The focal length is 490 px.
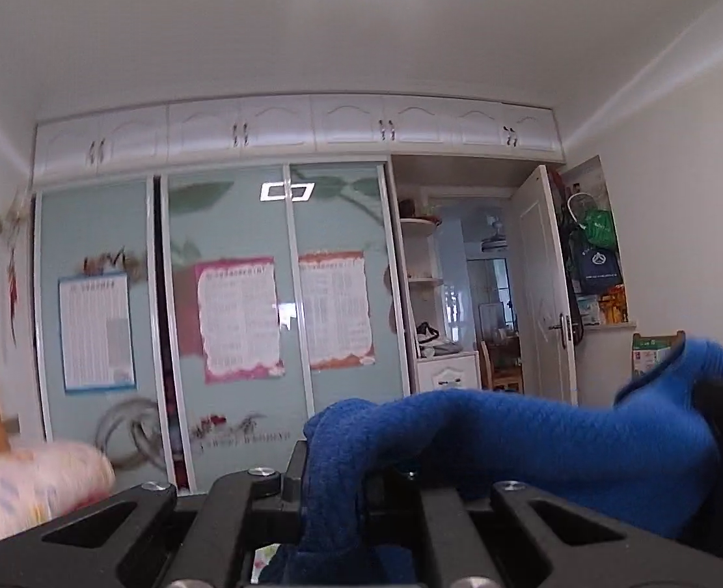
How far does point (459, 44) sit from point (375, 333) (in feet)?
5.492

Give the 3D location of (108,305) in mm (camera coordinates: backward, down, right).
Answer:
(-2326, 40, -1338)

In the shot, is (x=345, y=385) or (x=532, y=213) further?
(x=532, y=213)

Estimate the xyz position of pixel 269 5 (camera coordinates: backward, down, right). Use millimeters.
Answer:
(-1942, -1352, -403)

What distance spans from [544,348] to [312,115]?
2.090 metres

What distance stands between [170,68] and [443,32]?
143.9cm

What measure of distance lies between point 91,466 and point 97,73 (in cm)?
198.4

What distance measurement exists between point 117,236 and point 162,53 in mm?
1012

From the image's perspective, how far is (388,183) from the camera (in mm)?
2779

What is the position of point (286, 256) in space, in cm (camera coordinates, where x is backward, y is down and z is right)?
(-258.6, -20.2, -40.0)

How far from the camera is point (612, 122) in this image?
2542 millimetres

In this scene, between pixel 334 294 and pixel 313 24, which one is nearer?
pixel 313 24

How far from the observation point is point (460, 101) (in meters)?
2.906

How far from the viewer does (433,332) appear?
113.79 inches

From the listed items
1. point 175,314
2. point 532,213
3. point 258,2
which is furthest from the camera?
point 532,213

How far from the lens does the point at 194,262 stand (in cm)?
246.2

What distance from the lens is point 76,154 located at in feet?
7.740

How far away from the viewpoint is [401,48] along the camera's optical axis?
238.9 cm

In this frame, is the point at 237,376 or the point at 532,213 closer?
the point at 237,376

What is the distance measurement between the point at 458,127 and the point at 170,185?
1.750 m

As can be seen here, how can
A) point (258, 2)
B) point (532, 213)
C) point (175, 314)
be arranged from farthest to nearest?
point (532, 213) → point (175, 314) → point (258, 2)

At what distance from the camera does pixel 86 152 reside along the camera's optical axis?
2.375m

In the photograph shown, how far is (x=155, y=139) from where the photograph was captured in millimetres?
2473
